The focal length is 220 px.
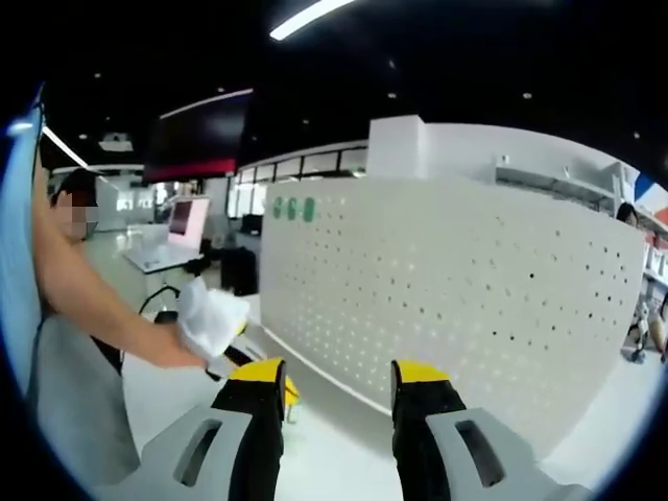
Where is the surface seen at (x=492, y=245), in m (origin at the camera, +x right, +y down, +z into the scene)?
(0.176, -0.015, 0.207)

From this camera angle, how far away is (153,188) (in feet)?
10.624

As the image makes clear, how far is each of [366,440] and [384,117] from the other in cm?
327.8

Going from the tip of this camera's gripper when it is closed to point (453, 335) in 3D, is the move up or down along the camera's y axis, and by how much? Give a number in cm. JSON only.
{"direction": "down", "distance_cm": 4.2}

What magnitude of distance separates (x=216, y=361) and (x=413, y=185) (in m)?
0.322

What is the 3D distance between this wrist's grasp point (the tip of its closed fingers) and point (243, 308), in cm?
14.2

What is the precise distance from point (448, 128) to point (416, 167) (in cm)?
74.5

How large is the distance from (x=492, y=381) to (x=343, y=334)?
24.9 cm

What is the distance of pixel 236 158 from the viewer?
0.631 meters

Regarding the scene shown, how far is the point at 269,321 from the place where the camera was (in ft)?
1.701

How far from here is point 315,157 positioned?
4349 millimetres

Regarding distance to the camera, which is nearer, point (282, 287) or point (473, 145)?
point (282, 287)

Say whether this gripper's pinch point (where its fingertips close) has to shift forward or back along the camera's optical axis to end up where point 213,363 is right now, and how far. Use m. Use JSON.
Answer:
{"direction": "forward", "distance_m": 0.069}

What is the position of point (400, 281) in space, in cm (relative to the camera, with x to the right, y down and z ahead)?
(8.4, 3.0, 28.9)

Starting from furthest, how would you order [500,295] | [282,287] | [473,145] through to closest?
[473,145], [282,287], [500,295]

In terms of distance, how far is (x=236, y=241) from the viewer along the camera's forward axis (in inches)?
112.63

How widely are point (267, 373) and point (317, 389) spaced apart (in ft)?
1.084

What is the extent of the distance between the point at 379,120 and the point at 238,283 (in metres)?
2.924

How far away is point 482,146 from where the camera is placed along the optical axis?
198.7cm

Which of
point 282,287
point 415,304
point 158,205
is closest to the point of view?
point 415,304

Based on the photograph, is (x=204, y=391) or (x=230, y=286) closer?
(x=204, y=391)

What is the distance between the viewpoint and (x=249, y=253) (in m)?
2.629

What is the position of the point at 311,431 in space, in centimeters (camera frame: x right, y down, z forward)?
(-3.9, 26.1, 25.8)

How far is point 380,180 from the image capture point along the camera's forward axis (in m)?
0.297

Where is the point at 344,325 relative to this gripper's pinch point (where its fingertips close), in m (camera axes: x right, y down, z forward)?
(0.001, 0.055, 0.230)

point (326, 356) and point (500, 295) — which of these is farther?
point (326, 356)

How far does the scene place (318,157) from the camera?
14.124ft
